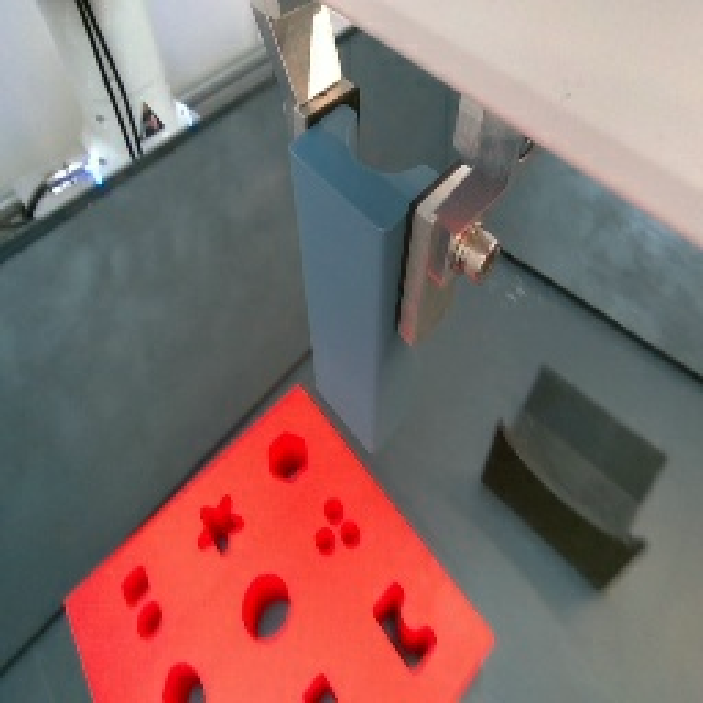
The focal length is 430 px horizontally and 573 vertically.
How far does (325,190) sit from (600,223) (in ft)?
1.61

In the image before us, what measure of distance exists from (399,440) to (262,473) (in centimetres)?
14.4

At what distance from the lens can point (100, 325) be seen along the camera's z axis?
0.39 metres

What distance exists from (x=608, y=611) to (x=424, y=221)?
36.3cm

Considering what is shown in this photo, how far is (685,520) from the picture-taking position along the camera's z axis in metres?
0.38

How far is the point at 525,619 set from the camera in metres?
0.35

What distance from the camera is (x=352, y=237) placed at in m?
0.12

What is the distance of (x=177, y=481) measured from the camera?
42.1 cm

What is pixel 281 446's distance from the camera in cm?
39.6

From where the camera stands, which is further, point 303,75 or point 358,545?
point 358,545

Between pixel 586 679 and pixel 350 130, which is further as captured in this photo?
pixel 586 679

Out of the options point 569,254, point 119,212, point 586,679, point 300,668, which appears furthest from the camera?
point 569,254

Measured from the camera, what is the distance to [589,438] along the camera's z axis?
16.02 inches

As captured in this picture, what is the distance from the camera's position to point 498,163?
9.7cm

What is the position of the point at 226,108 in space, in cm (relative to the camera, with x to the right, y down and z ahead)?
(-12.5, -19.8, 45.9)

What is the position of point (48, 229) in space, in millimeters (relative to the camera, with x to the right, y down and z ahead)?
(-258, -82, 372)

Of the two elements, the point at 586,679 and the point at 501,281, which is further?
the point at 501,281

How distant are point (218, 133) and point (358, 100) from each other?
1.158ft

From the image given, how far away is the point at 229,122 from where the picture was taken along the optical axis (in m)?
0.45

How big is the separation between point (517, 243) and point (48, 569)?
565 millimetres

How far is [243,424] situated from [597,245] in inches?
16.98

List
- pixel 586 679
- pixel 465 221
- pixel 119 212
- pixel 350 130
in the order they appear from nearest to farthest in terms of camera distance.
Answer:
pixel 465 221 < pixel 350 130 < pixel 586 679 < pixel 119 212

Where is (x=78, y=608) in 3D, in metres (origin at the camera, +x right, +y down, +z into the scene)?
(-0.202, 0.146, 0.325)
